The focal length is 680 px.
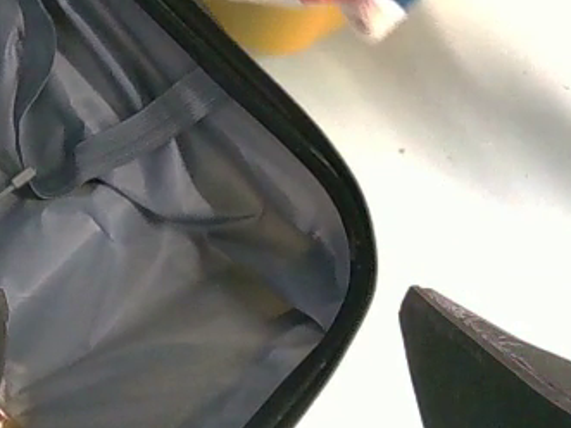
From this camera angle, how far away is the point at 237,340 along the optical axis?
1.135ft

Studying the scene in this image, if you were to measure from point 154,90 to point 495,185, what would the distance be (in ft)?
0.834

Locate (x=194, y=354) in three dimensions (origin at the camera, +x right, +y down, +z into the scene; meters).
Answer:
(-0.048, 0.073, 0.349)

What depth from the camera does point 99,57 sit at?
36.9cm

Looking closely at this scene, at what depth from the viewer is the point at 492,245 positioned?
47.6cm

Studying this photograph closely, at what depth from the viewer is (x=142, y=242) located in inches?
15.50

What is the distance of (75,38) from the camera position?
0.368m

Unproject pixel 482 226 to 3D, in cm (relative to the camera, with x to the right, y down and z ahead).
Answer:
(13.3, 0.9, 47.7)

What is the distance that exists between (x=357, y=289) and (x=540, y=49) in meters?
0.294

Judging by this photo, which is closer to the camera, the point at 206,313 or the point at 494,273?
the point at 206,313

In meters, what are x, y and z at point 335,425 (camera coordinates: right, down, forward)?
(0.030, 0.129, 0.418)

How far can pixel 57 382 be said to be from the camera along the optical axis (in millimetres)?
369

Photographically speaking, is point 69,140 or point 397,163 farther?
point 397,163

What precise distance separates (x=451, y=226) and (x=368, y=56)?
13.1cm

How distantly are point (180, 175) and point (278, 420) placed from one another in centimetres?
15.3

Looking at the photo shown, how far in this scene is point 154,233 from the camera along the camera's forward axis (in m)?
0.397

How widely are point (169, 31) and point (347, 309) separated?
16.2 centimetres

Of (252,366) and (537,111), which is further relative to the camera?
(537,111)

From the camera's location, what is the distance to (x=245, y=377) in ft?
1.064

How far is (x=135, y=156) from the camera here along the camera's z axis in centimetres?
37.6
